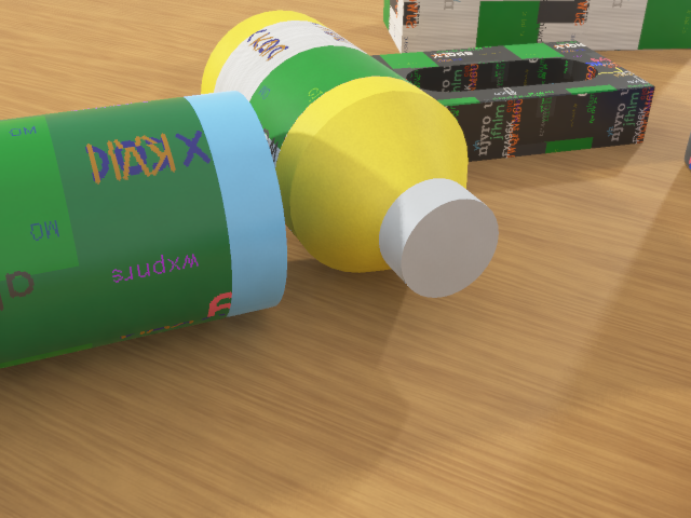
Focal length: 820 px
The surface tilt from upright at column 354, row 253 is 28°.
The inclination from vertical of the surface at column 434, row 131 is 48°.
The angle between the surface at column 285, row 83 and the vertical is 52°.
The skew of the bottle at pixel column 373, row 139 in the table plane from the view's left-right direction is 65°.
